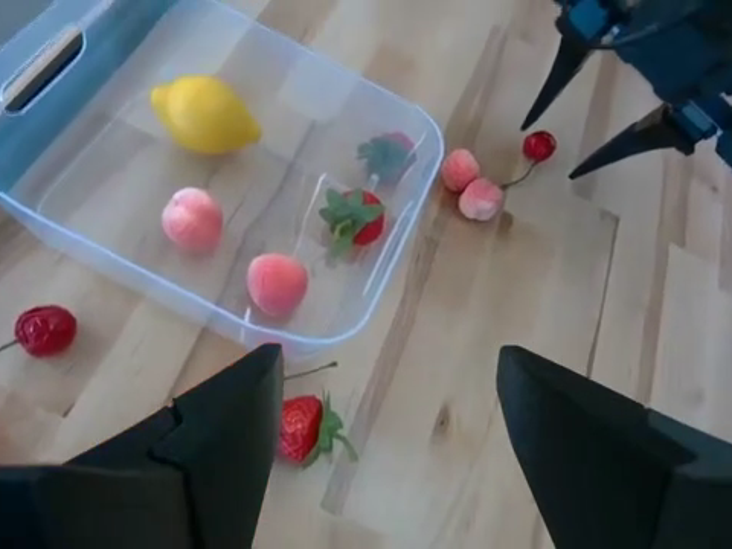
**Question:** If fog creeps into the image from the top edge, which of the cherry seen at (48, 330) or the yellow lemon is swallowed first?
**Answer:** The yellow lemon

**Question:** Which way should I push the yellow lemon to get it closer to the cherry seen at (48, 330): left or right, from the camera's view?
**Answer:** Left

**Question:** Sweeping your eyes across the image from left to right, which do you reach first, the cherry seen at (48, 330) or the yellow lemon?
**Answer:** The cherry

